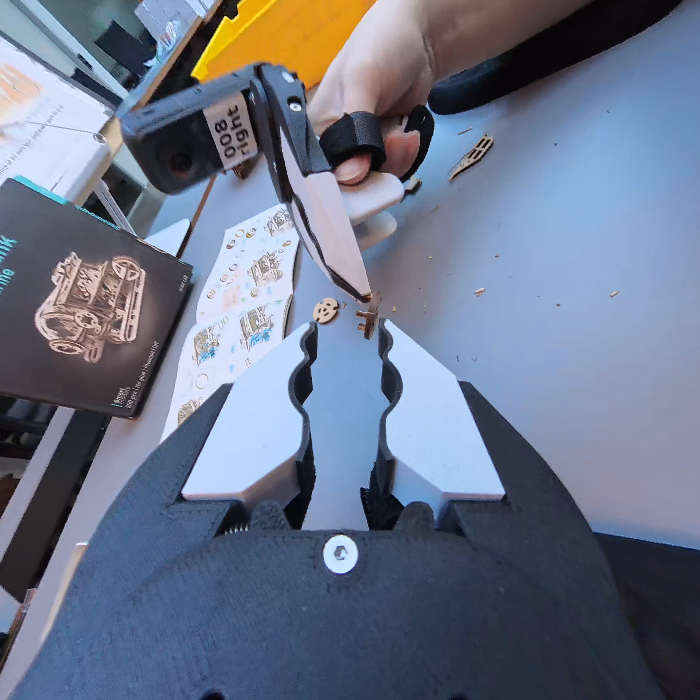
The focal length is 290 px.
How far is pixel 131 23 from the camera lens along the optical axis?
3.773 meters

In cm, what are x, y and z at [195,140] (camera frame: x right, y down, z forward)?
(-10.0, -13.5, 19.0)

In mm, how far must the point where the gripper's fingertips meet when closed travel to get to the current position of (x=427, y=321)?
71

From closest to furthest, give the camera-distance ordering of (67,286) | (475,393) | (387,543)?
1. (387,543)
2. (475,393)
3. (67,286)

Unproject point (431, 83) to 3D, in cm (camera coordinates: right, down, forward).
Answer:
(5.6, -18.4, 20.3)

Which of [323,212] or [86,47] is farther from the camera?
[86,47]

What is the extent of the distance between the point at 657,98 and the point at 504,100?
106 mm

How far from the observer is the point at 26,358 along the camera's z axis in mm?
263

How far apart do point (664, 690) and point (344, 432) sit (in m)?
0.153

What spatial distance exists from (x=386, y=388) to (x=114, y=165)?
530.4 cm

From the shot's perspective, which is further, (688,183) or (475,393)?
(688,183)

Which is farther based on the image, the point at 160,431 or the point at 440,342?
the point at 160,431

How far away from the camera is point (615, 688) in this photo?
38mm

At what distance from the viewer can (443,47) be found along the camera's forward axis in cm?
20.0

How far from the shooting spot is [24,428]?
0.882m

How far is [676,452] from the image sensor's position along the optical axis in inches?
4.70

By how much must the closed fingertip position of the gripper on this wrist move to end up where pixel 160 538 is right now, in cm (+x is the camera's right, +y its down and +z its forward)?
(-3.6, 5.0, -9.7)

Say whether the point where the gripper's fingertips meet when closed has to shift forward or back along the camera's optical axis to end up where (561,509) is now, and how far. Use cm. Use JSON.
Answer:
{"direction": "back", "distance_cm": 9.3}

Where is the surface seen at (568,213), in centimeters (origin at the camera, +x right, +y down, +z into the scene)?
(13.6, -8.5, 18.3)

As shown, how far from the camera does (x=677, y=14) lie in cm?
20.3

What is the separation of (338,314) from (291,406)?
0.164m

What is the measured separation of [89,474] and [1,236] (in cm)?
24.8

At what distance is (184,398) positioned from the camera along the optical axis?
29.4 centimetres

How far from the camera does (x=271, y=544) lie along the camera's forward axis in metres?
0.052

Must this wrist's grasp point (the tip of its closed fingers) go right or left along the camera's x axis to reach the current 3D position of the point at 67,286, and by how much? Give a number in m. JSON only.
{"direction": "left", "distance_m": 0.279}

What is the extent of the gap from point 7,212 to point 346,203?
33.4cm

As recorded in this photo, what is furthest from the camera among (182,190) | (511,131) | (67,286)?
(67,286)
